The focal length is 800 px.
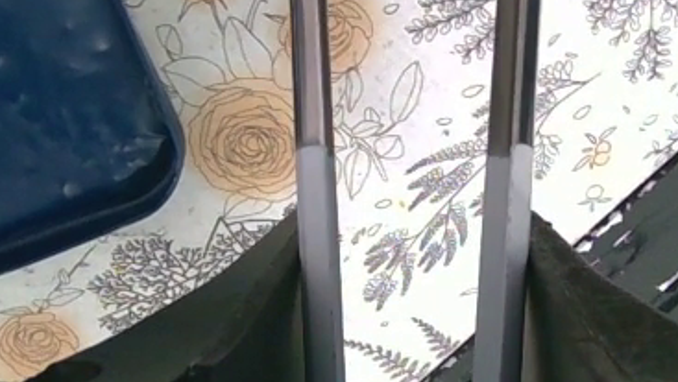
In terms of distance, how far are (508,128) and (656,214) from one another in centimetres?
17.0

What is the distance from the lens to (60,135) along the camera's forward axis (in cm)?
24.3

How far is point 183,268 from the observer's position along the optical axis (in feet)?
0.88

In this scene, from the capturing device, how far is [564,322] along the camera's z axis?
91mm

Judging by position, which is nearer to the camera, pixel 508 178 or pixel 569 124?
pixel 508 178

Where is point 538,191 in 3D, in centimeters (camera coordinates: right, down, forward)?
(6.6, 0.0, 25.9)

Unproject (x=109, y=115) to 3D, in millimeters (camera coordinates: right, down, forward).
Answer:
(-66, -23, 239)

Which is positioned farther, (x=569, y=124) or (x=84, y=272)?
(x=84, y=272)

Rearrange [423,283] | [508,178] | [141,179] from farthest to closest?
[423,283], [141,179], [508,178]

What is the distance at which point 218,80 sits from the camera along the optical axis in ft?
0.78

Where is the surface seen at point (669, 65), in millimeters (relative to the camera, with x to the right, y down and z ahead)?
(104, -39, 238)

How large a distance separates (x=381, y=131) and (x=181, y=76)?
0.202 feet

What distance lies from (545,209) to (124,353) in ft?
0.66

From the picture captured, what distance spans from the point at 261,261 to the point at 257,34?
5.00 inches

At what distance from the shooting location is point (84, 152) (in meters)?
0.24

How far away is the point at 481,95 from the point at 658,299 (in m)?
0.11

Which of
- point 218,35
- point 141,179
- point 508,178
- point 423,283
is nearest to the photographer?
point 508,178

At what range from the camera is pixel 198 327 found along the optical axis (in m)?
0.09

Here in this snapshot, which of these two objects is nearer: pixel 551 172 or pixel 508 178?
pixel 508 178

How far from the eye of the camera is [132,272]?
0.885 ft

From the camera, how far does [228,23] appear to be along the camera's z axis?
0.749 feet

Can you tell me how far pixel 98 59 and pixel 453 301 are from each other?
141 mm

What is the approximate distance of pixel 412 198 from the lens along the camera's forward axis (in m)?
0.26
